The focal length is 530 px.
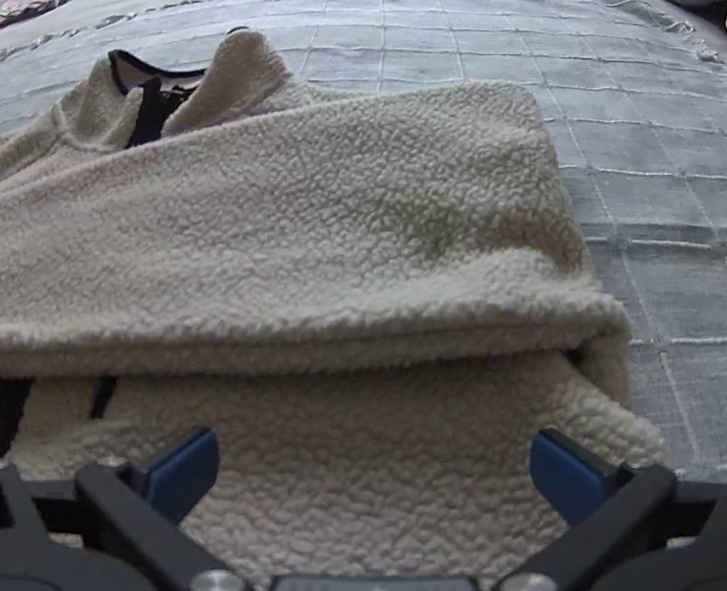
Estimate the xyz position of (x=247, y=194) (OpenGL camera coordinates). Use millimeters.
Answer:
(-59, 51, -262)

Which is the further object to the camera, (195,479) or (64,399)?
(64,399)

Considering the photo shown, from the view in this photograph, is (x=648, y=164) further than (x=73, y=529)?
Yes

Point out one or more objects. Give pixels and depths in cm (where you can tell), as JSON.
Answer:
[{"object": "cream fleece jacket", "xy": [252, 248], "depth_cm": 23.6}, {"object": "collar", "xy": [195, 77]}]

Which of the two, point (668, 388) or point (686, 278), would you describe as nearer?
point (668, 388)

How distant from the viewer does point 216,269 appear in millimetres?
226

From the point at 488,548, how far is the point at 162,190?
23.6 centimetres

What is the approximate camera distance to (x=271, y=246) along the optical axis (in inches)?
9.34

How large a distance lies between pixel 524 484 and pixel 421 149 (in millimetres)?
175

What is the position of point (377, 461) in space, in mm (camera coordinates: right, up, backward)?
(5, -56, -173)

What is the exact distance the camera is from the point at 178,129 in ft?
1.131

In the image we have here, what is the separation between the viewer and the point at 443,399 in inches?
7.34

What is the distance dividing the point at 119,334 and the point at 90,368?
0.069 ft

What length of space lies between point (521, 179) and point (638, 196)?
0.110 m

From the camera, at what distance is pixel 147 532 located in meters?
0.066

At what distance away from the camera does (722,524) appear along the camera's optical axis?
6.1 centimetres

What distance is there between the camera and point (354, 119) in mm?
291

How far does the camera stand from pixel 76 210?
268 mm
